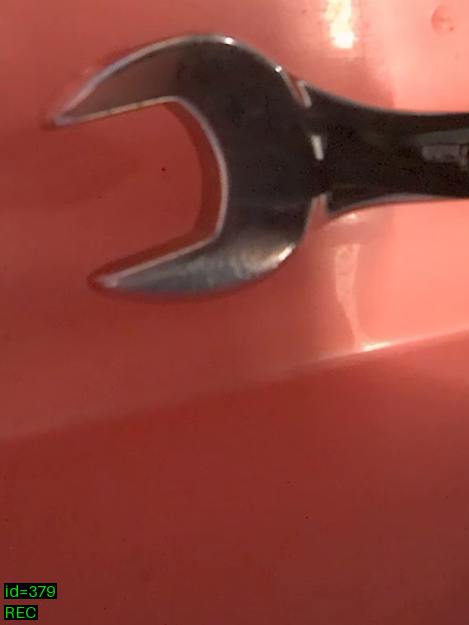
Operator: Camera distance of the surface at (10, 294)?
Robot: 0.087 metres
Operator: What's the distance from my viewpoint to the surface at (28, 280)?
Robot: 0.088 metres
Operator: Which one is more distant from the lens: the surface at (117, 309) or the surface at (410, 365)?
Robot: The surface at (410, 365)
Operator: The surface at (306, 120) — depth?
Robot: 0.078 metres
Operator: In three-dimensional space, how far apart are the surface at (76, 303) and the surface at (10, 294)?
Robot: 0.010 metres
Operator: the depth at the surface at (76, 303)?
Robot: 0.092 metres
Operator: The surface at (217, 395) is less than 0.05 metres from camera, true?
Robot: No
